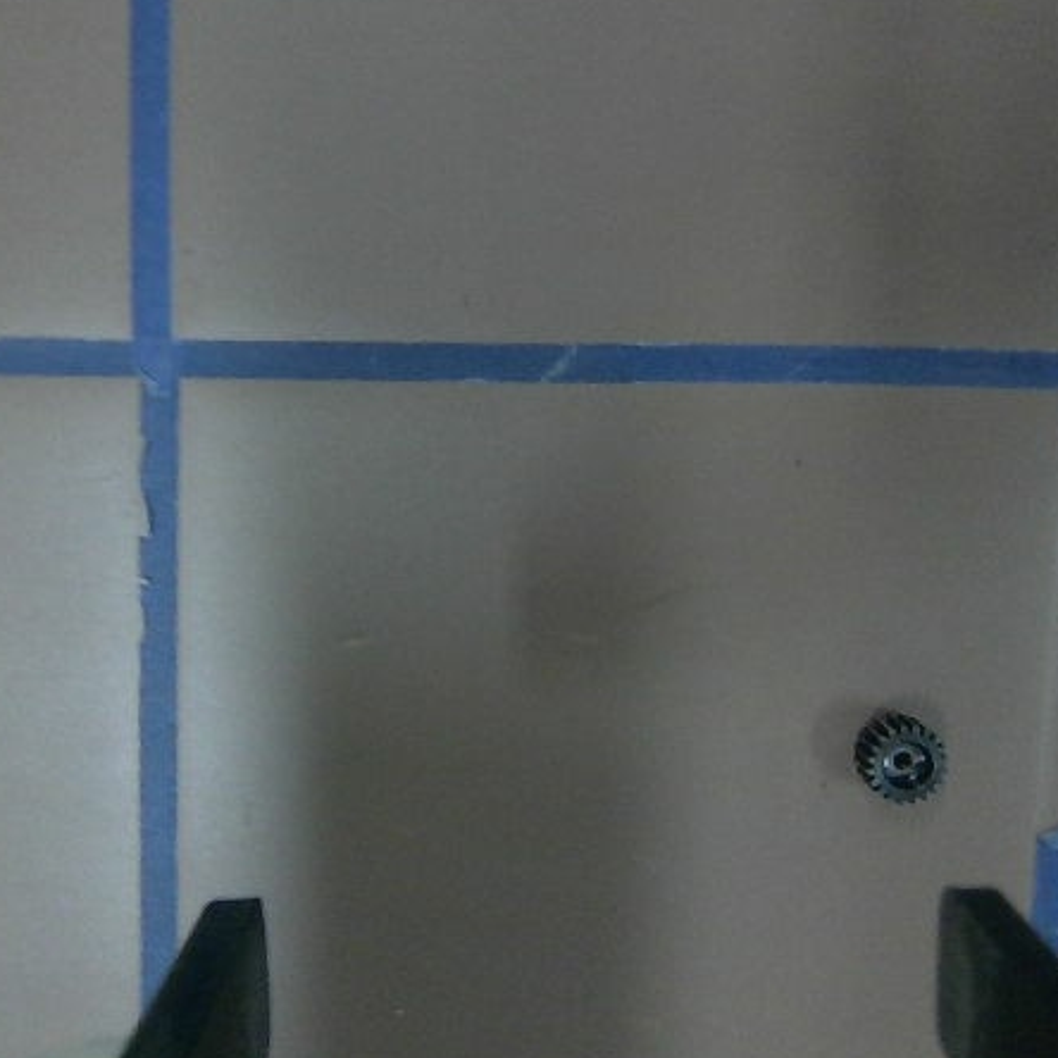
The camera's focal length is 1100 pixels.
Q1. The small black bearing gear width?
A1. 2.4 centimetres

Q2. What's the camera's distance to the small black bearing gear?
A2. 29.5 centimetres

